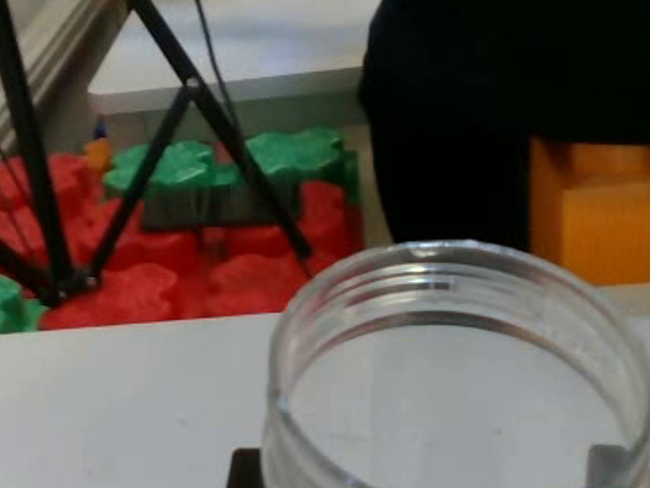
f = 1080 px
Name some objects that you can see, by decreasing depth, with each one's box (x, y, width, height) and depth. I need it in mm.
- green plastic block: [104, 141, 110, 56]; 1199 mm
- green plastic block: [248, 127, 97, 57]; 1177 mm
- red plastic block: [39, 263, 141, 68]; 954 mm
- red plastic block: [204, 254, 134, 62]; 944 mm

